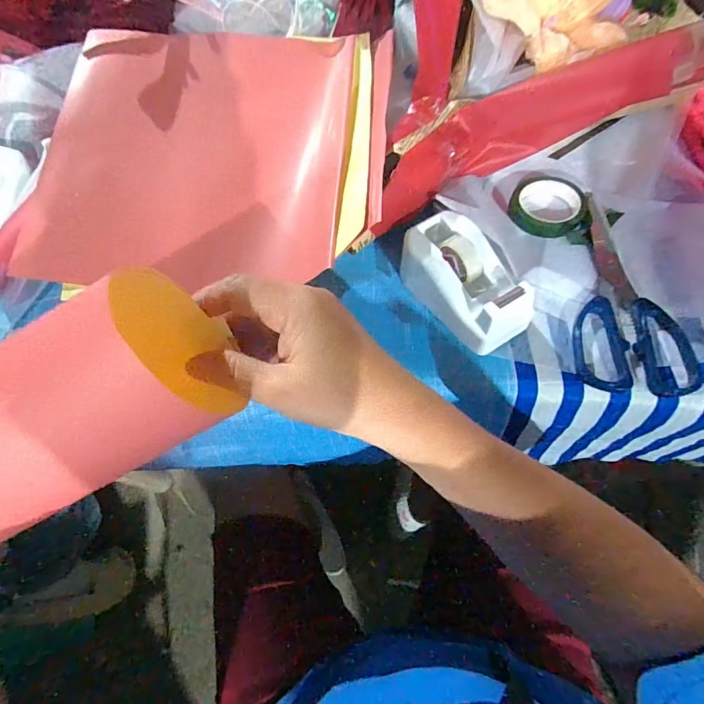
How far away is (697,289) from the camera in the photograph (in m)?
0.32

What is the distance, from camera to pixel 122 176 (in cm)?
35.5

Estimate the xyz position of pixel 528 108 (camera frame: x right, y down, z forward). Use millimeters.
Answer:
(128, -179, 318)

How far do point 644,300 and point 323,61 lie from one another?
1.157 ft

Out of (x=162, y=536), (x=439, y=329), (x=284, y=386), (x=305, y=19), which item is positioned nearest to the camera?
(x=284, y=386)

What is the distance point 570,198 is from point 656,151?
0.258 ft

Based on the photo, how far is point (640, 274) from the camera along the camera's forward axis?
34.1 centimetres

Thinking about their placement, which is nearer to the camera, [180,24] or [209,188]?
[209,188]

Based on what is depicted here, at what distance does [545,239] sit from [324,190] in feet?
0.61

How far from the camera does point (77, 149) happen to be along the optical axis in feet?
1.16

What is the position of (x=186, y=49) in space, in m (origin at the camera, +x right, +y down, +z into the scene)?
(-0.163, -0.296, 0.405)

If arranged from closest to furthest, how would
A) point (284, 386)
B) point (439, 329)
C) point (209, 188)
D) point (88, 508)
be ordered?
point (284, 386) → point (439, 329) → point (209, 188) → point (88, 508)

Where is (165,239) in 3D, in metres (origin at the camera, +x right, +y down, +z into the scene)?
(-0.155, -0.093, 0.343)

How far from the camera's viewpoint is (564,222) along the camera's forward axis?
1.160ft

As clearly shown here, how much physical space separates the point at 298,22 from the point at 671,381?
0.45 m

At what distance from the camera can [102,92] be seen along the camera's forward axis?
1.233 feet

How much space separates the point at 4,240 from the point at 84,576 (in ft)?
2.50

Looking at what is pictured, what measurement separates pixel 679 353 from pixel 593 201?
0.14m

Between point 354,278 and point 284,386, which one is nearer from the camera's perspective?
point 284,386

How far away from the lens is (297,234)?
342 mm

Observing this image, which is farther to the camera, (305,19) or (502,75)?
(305,19)

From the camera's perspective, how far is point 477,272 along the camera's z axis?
0.30 metres

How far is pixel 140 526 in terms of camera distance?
903 mm
